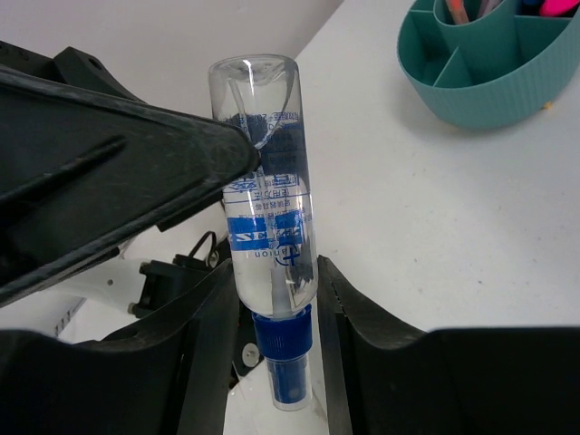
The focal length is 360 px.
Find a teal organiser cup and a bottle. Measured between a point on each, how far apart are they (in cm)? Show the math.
Teal organiser cup: pixel (484, 72), depth ≈ 33.1 cm
Bottle: pixel (255, 90), depth ≈ 11.4 cm
Difference across the image ≈ 21.4 cm
Depth difference = 33.1 − 11.4 = 21.7 cm
Straight-line distance = √(difference across the image² + depth difference²) = √(21.4² + 21.7²) = 30.5 cm
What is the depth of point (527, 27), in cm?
28.6
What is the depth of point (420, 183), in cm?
39.7
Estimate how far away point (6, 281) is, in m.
0.095
